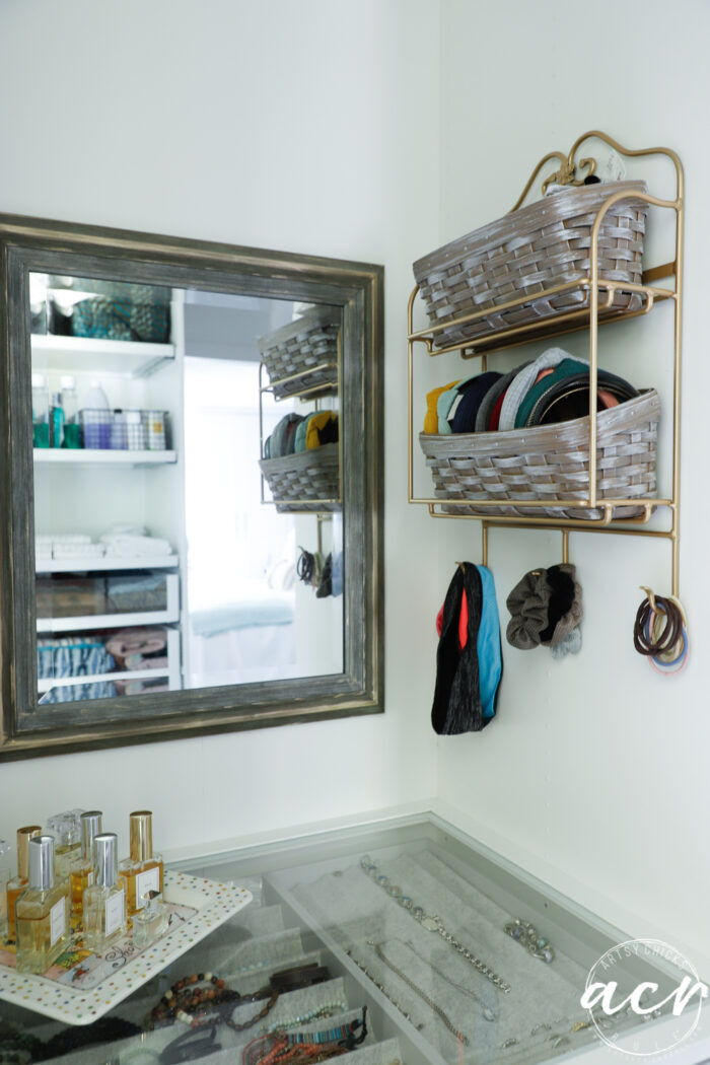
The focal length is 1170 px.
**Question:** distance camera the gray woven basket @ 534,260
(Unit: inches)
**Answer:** roughly 52.9 in

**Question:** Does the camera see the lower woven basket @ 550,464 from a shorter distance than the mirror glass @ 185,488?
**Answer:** yes

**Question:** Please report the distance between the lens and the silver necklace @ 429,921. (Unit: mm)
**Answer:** roughly 1429 mm

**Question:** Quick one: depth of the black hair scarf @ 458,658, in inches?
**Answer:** roughly 64.7 in

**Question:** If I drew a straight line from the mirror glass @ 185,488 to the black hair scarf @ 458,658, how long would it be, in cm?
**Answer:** roughly 45.5 cm

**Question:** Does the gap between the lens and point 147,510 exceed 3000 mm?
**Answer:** no

